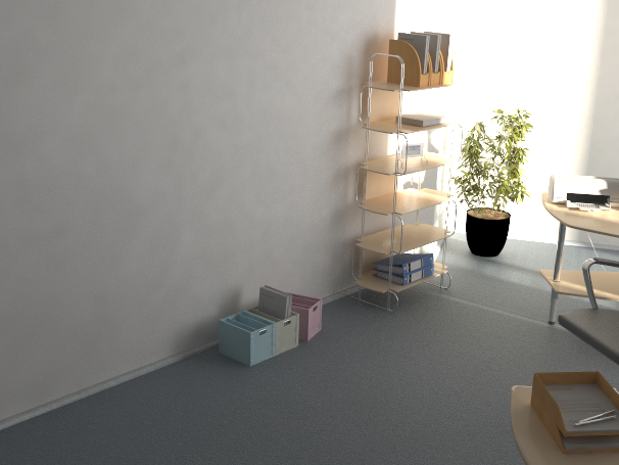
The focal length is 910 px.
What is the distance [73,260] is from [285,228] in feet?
4.62

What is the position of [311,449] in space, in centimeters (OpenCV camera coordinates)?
(1, 97, 406)

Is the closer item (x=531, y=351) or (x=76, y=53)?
(x=76, y=53)

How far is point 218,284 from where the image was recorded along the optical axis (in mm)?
5018

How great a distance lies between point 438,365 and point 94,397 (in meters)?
1.79

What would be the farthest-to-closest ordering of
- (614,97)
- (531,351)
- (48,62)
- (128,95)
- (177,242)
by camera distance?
(614,97)
(531,351)
(177,242)
(128,95)
(48,62)

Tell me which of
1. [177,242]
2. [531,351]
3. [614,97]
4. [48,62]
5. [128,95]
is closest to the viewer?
[48,62]

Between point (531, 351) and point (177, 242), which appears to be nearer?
point (177, 242)

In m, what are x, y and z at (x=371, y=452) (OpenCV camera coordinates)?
(0.28, 0.98, 4.05)

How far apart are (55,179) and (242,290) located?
141 cm

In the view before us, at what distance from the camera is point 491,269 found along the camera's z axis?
21.1 feet

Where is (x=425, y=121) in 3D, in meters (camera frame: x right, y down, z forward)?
(0.71, -0.68, 5.48)

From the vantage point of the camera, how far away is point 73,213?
423cm

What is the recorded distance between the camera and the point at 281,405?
14.6 feet

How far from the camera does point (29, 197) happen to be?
4.05m

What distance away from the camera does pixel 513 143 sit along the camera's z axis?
655 centimetres

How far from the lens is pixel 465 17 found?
679 cm

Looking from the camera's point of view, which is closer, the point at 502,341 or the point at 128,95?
the point at 128,95

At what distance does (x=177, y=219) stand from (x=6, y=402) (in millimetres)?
1186

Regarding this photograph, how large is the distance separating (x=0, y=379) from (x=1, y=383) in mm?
22

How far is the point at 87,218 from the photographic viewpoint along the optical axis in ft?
14.1

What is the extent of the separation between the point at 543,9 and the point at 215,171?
10.4 feet

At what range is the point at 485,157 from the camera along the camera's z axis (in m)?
6.51
